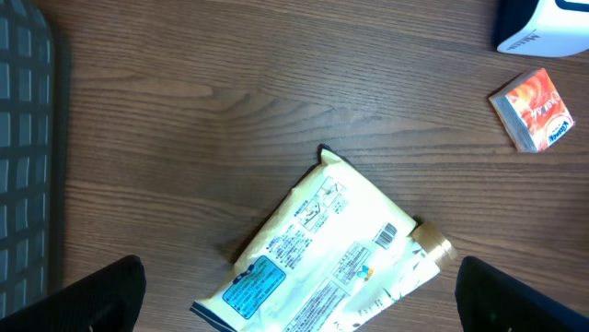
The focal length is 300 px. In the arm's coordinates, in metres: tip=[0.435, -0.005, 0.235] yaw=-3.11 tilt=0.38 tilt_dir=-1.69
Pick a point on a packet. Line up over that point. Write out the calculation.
Packet: pixel (336, 257)
Going straight down, the gripper lands at: (281, 178)
Error right in the image ≈ 0.057 m
Error up in the image ≈ -0.077 m
Image right, in the arm's axes = (cos(yaw), sin(yaw)) = (cos(-3.11), sin(-3.11)) = (-1.000, -0.032)
Image up, in the arm's axes = (-sin(yaw), cos(yaw)) = (0.032, -1.000)
Move = error right * image right + error up * image up = 0.057 * (-1.000, -0.032) + (-0.077) * (0.032, -1.000) = (-0.059, 0.075) m
Goal = tip + move = (0.435, -0.005) + (-0.059, 0.075) = (0.376, 0.070) m
Distance to move = sqrt((-0.059)^2 + 0.075^2) = 0.095 m
Lined up before moving (within 0.02 m)? 0.095 >= 0.02, so no
